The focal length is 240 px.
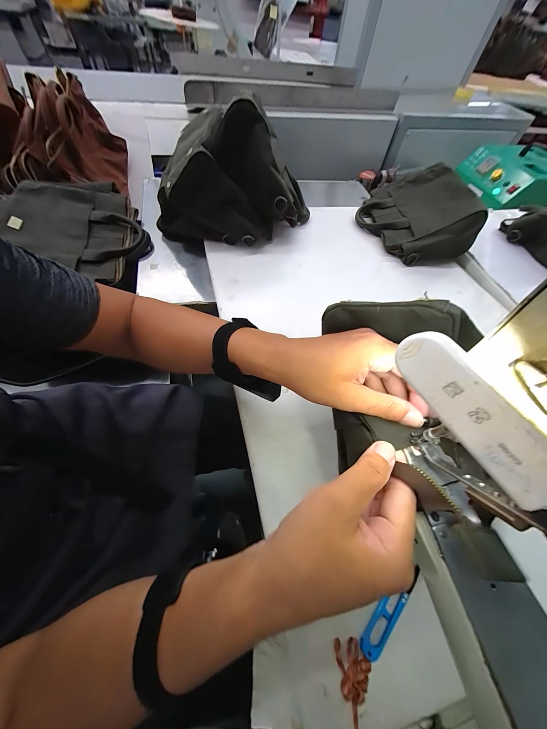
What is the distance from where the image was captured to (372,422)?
0.212m

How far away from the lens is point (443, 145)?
1.063 metres

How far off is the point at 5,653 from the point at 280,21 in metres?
2.280

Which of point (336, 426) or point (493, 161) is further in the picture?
point (493, 161)

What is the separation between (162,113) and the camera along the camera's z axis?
2.701ft

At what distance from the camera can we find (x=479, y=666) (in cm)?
14.9

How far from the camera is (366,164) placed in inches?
40.06

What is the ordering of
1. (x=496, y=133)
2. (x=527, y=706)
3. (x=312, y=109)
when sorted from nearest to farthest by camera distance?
(x=527, y=706), (x=312, y=109), (x=496, y=133)

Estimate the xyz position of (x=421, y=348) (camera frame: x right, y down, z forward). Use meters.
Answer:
(0.066, -0.007, 0.108)

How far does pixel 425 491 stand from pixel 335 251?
1.704ft

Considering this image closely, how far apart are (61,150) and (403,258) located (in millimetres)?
847

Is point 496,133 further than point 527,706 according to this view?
Yes

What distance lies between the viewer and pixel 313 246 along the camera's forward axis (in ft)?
1.815

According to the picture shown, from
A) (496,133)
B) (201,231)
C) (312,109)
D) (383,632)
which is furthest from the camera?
(496,133)

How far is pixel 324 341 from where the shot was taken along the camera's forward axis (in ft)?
0.701

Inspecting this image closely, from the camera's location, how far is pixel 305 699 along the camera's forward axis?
0.221 metres

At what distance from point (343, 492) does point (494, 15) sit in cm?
247.1

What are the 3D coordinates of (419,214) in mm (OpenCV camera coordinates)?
(350, -360, 584)

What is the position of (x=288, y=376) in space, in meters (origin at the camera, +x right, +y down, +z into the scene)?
(0.013, 0.011, 0.217)

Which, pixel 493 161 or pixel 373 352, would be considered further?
pixel 493 161

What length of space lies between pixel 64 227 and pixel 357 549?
0.711 meters

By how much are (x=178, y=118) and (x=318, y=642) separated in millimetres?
1324

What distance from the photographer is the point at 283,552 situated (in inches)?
5.88
